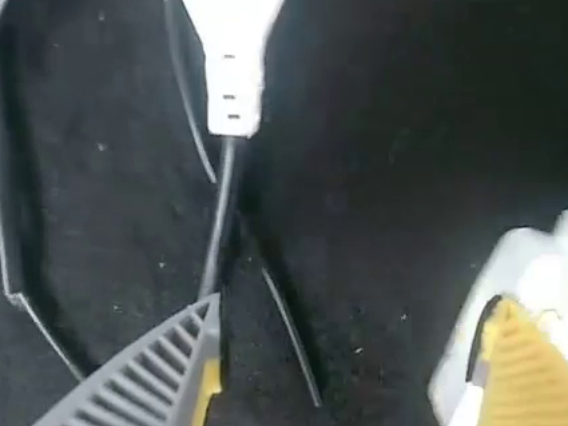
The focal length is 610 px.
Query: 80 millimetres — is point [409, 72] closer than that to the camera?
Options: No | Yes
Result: No
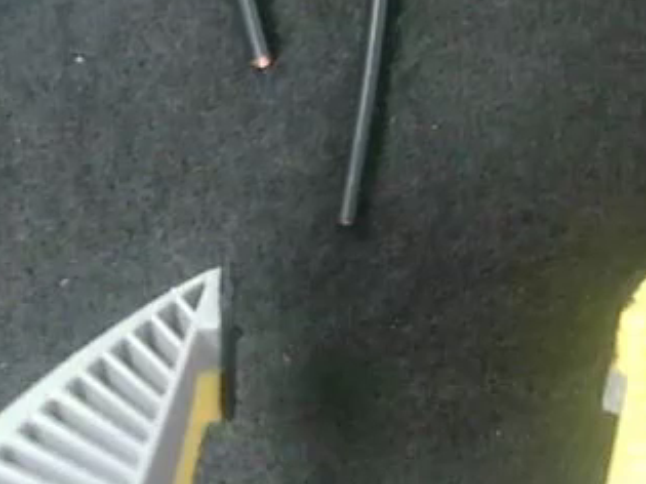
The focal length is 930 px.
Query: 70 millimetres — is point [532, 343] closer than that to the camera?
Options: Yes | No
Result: No
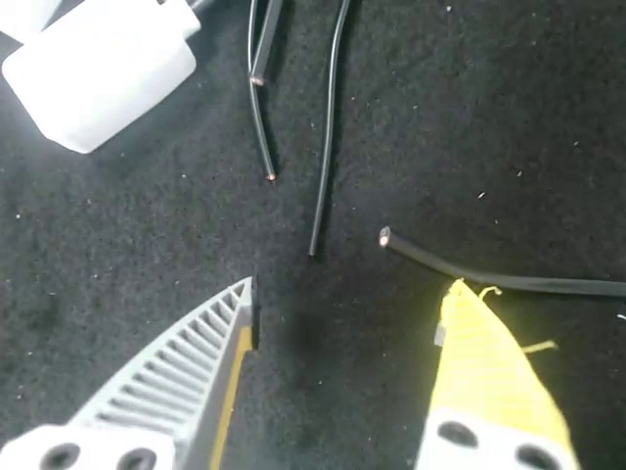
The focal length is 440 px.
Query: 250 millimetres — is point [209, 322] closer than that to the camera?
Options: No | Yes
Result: Yes
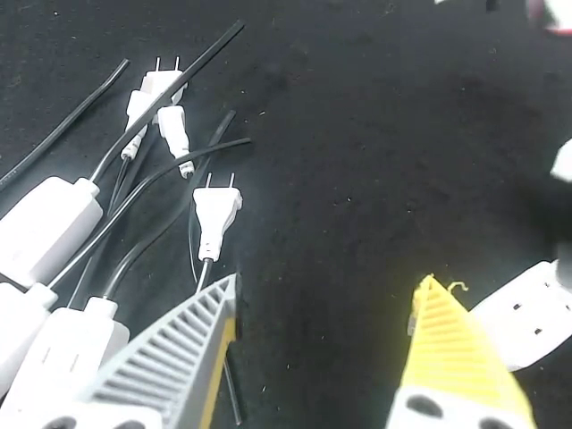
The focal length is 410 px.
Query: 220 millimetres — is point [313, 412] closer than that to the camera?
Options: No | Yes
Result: Yes
